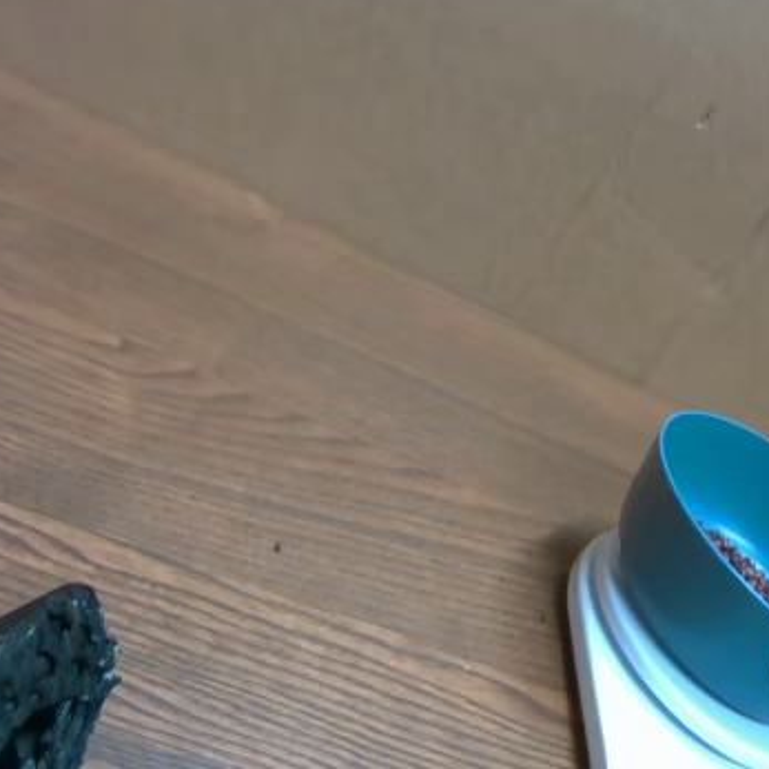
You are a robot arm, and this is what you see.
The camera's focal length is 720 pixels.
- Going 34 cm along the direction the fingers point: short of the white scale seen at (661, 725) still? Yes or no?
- No.
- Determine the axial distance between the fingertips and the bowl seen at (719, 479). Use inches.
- 11 in.
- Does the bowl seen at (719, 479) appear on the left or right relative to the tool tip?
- Right.
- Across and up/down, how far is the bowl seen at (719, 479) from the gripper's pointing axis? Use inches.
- Right by 6 in and down by 7 in.
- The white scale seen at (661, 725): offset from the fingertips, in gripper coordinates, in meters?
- Right by 0.09 m, down by 0.20 m and forward by 0.14 m.
